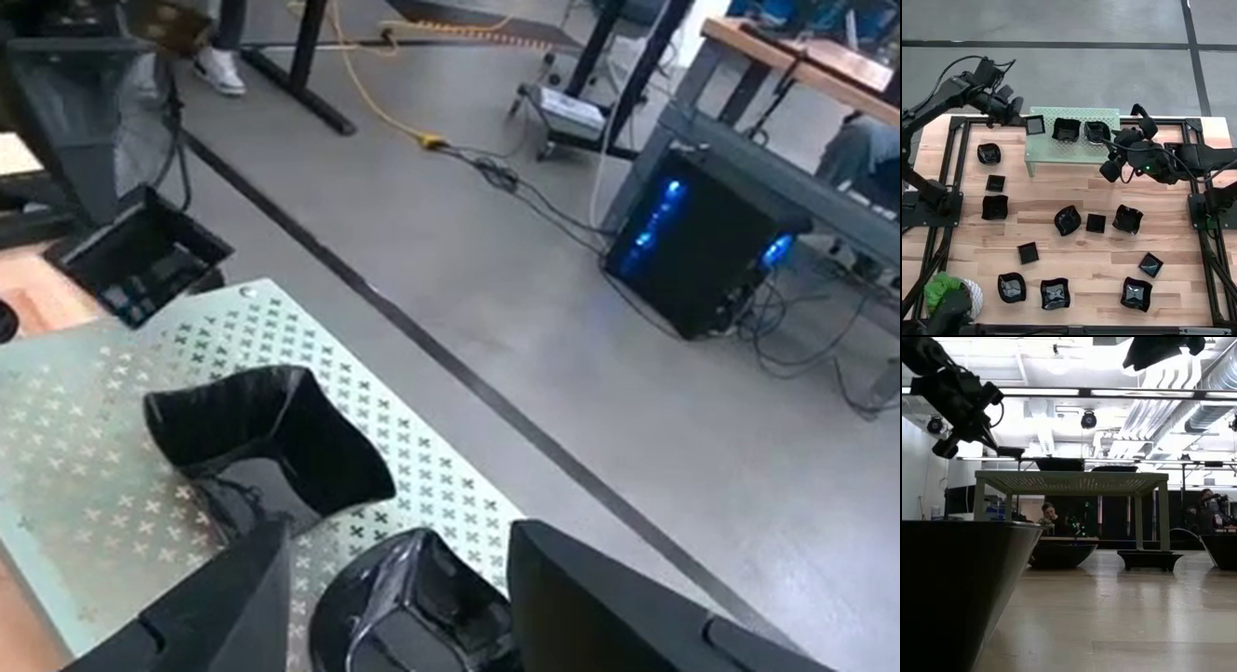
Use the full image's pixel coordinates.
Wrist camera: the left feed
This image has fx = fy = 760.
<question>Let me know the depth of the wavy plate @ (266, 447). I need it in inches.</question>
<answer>about 13.7 inches</answer>
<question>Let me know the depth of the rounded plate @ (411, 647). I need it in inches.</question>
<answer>about 11.7 inches</answer>
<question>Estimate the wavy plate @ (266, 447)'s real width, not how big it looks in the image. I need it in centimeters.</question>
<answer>about 7.6 centimeters</answer>
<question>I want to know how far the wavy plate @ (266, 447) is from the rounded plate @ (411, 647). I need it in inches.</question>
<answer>about 4.3 inches</answer>
